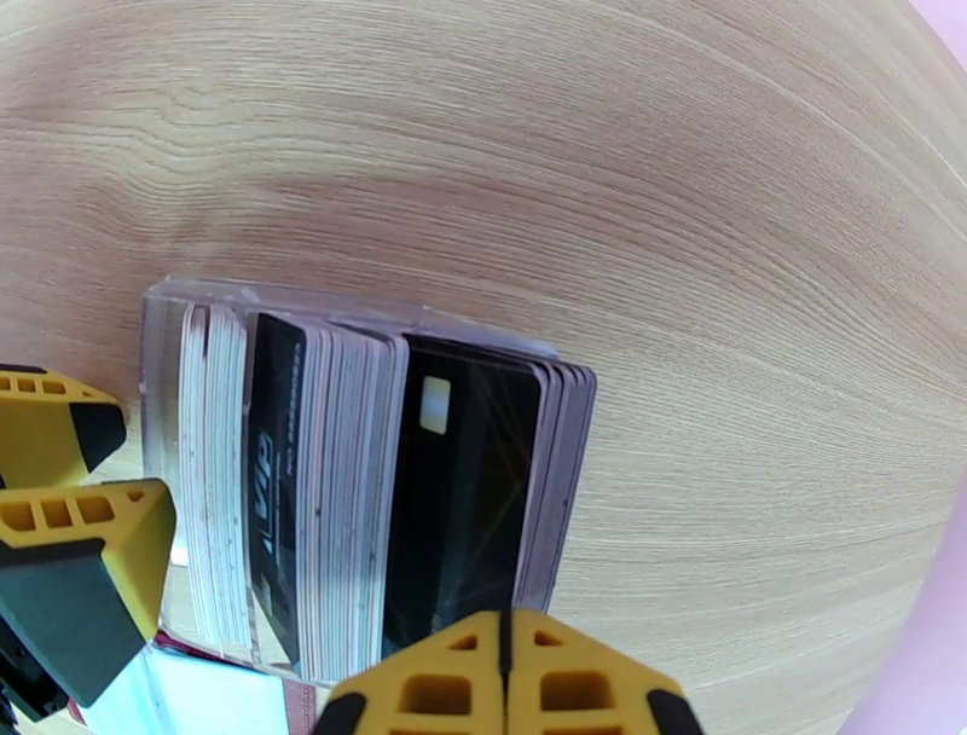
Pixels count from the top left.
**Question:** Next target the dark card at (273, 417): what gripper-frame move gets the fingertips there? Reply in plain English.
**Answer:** The move is 48 mm to the left, 34 mm up and 24 mm forward.

